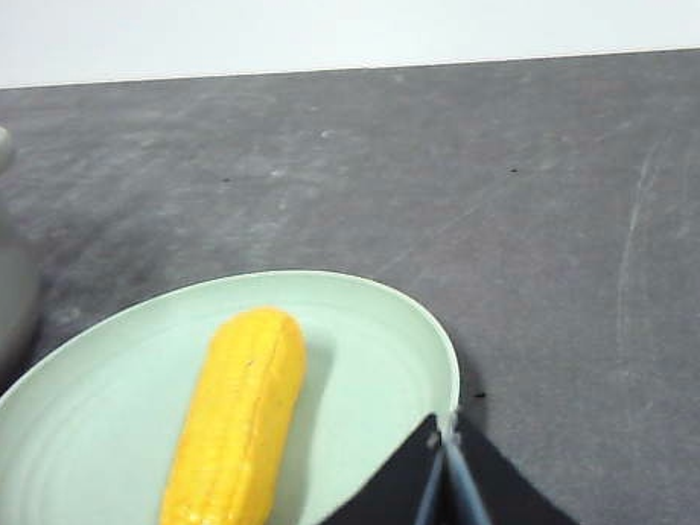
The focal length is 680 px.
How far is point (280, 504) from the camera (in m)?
0.27
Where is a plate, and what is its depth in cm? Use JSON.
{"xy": [60, 478], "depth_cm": 28.9}
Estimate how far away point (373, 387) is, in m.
0.32
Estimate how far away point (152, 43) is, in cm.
79.5
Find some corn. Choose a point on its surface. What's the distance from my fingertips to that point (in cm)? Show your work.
Where the fingertips would meet: pixel (445, 430), depth ≈ 13.4 cm
Corn: pixel (218, 496), depth ≈ 23.3 cm
Forward = object depth - fingertip depth = 23.3 - 13.4 = 9.9 cm
Right of the fingertips ≈ -7.7 cm
Down from the fingertips ≈ 4.2 cm
Straight-line distance = sqrt(forward^2 + right^2 + down^2) = sqrt(9.9^2 + (-7.7)^2 + 4.2^2) = 13.2 cm
